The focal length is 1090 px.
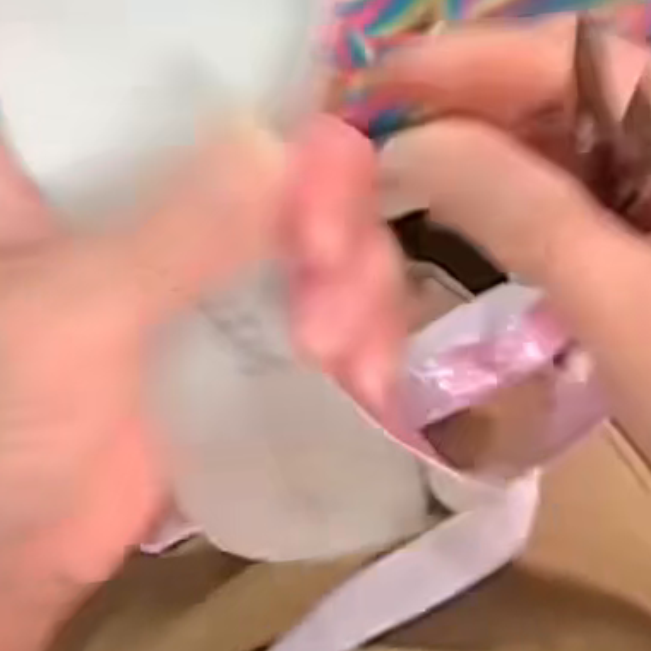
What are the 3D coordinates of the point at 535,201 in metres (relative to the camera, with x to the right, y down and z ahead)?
(0.041, -0.024, 0.209)

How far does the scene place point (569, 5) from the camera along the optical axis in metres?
0.341

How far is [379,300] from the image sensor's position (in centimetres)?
22.7

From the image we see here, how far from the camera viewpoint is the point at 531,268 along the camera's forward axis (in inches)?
8.45

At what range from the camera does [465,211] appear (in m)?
0.212

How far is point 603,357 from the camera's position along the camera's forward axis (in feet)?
0.715

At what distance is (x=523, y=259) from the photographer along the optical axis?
215 mm

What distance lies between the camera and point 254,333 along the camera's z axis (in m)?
0.242

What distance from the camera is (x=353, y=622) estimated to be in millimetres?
397

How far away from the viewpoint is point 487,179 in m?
0.208
